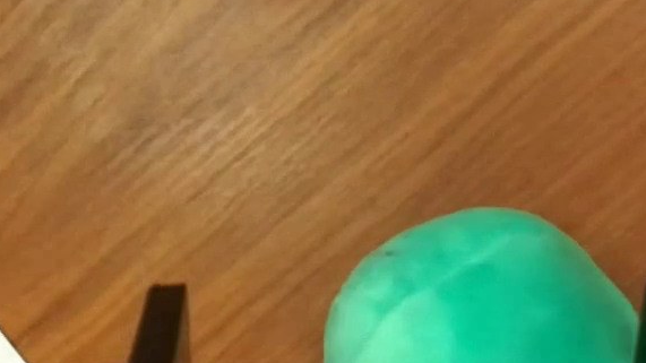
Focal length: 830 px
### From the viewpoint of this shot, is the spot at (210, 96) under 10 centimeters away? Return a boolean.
False

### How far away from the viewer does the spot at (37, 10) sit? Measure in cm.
24.1 centimeters.

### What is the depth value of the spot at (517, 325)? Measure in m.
0.165 meters.

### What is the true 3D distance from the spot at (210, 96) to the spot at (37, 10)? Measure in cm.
5.9 centimeters.

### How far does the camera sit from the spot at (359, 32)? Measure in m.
0.226 meters.

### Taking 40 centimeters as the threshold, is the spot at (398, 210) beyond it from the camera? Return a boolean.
False

